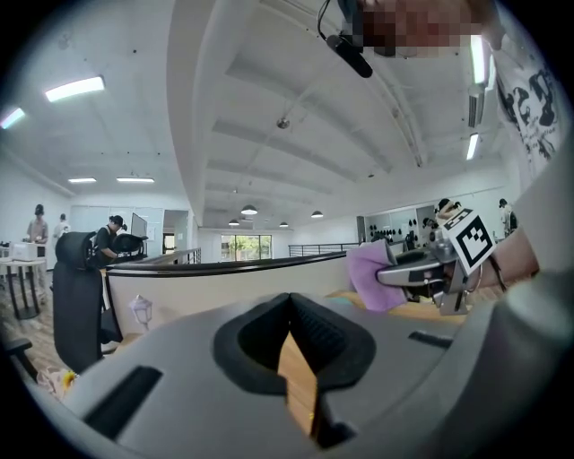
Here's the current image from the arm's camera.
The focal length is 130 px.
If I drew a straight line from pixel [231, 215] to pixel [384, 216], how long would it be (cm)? 674.6 centimeters
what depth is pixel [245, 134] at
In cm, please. 268.8 centimeters
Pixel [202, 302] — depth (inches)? 16.9 inches
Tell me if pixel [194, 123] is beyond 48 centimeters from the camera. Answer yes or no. yes
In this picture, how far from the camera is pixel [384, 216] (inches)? 196.8 inches
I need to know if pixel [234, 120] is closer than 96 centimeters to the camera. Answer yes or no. no
